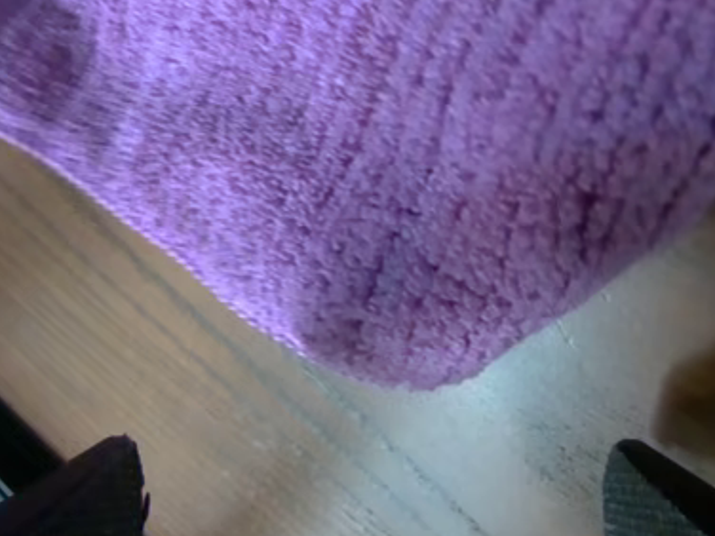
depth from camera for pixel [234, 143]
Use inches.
It's 4.3 in away.
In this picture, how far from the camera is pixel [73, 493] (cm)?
Pixel [73, 493] sits about 7.5 cm away.
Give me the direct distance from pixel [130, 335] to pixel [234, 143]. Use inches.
Best guess: 3.8 in.
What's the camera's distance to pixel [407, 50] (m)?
It's 0.089 m away.
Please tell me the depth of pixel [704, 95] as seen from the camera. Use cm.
7.2 cm, roughly.
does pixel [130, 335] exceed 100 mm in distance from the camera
Yes
